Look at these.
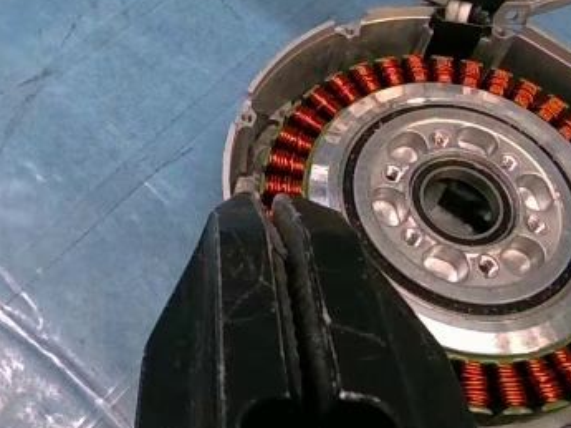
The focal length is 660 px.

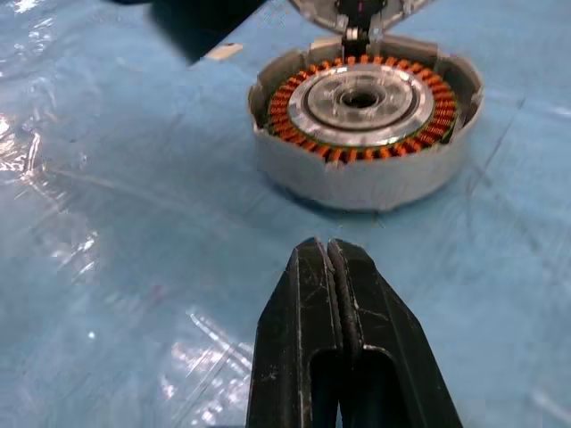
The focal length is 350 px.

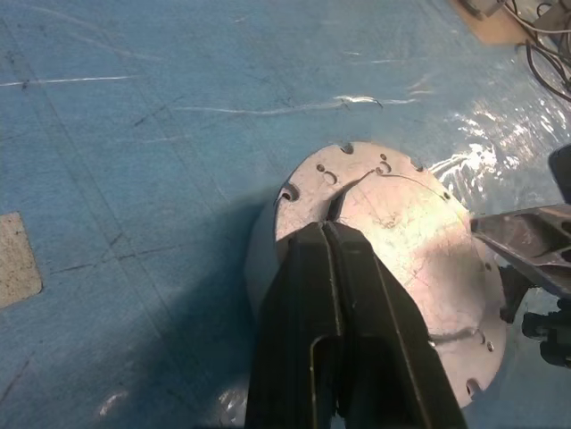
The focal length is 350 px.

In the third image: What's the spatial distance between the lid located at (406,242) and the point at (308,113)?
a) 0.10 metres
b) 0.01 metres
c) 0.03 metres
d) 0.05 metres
a

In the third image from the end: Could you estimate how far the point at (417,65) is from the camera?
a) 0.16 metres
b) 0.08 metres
a

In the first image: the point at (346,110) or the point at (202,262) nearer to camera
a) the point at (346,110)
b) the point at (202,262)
b

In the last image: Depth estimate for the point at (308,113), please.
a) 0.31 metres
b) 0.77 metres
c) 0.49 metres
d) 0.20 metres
d

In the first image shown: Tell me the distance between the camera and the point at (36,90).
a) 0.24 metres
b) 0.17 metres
b

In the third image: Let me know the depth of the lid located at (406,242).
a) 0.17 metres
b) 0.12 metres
b

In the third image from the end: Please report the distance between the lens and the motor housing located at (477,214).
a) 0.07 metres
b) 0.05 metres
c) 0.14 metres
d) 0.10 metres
c

